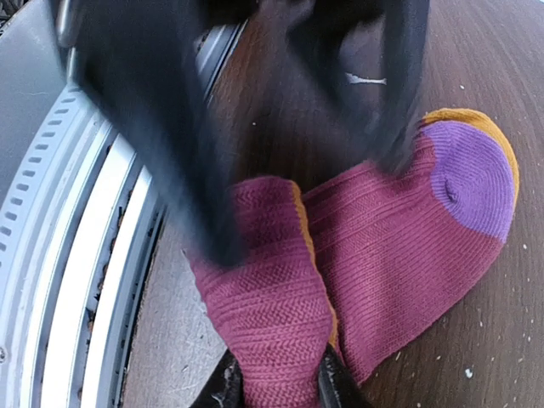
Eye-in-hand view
distance from camera to the spot at pixel 198,342? A rough figure will do.
4 inches
Where along the depth axis is the spot at pixel 282,160, counting from the camera? A rough figure will do.
6 inches
I want to know how far the spot at pixel 508,225 is from the camera. A rough figure will do.
4 inches
Which is more close to camera, the spot at pixel 392,173 or the spot at pixel 33,265?
The spot at pixel 392,173
Range to the spot at pixel 297,176? A rough figure will do.
6 inches
Say how far the spot at pixel 83,125 is from the spot at pixel 198,342. A rough figure will do.
6 inches
What is the depth value of the spot at pixel 83,125? A rough figure will do.
6 inches
Distance between the spot at pixel 297,176 and the spot at pixel 392,173 please
A rough figure will do.
2 inches
